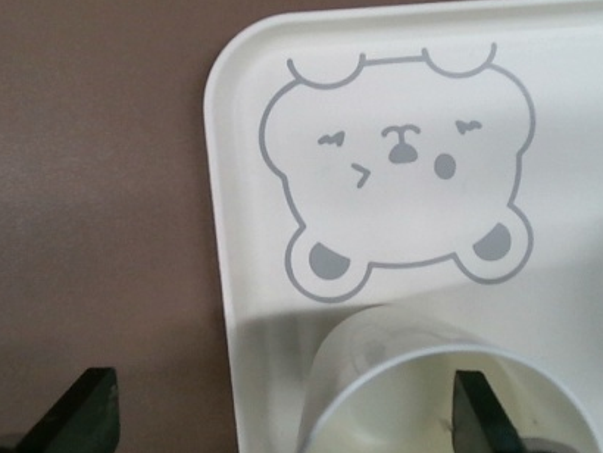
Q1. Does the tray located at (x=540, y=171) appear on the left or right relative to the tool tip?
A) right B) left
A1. A

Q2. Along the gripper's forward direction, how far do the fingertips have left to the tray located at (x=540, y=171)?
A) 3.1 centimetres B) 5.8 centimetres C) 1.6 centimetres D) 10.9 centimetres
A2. B

